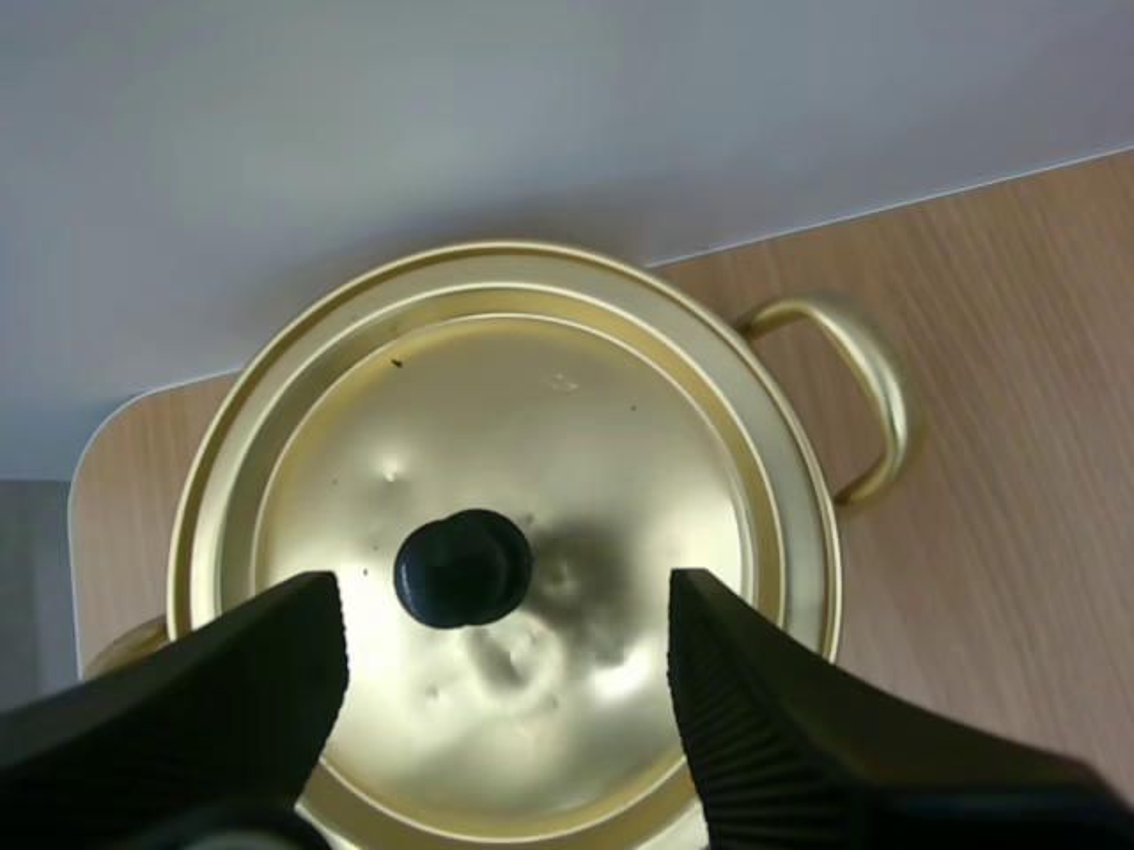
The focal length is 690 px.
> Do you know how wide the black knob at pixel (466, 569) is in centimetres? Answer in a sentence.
The estimated width of the black knob at pixel (466, 569) is 3 cm.
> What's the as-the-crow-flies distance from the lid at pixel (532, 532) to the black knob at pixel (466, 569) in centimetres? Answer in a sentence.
Measured in 3D, the distance from the lid at pixel (532, 532) to the black knob at pixel (466, 569) is 3 cm.
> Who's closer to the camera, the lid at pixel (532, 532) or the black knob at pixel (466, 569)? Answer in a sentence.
Comparing the lid at pixel (532, 532) with the black knob at pixel (466, 569), the nearer to the camera is the black knob.
